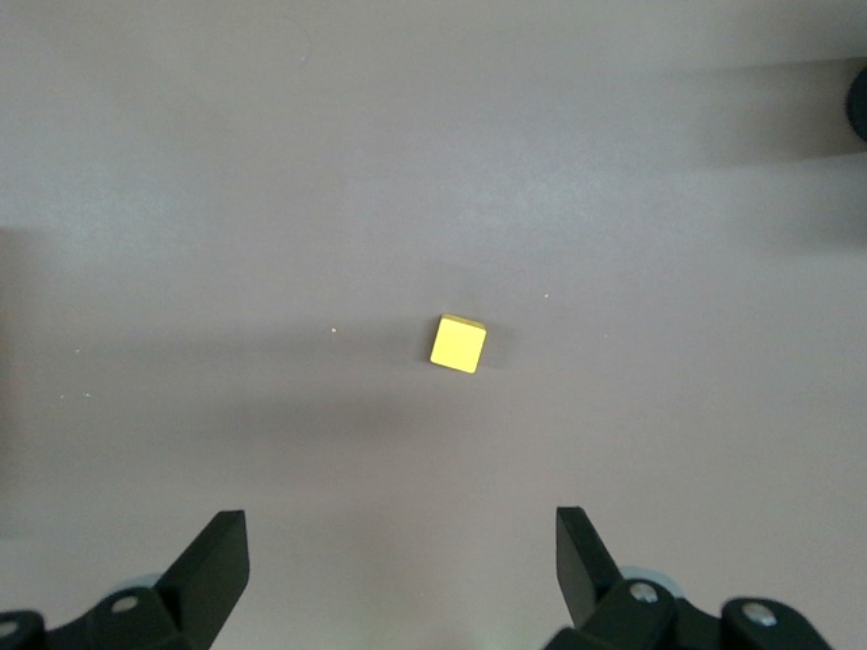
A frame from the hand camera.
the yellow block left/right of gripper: right
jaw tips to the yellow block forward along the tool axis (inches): 15.5
